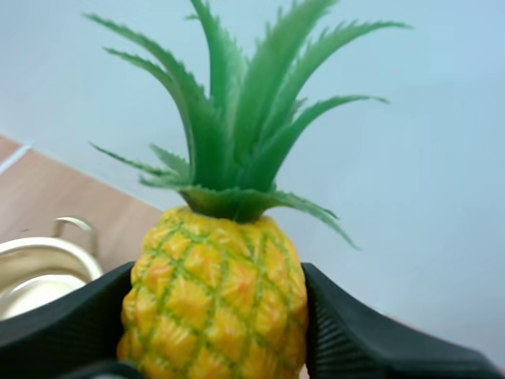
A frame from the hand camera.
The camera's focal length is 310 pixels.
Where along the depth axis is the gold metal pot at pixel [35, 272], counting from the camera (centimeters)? 33.4 centimetres
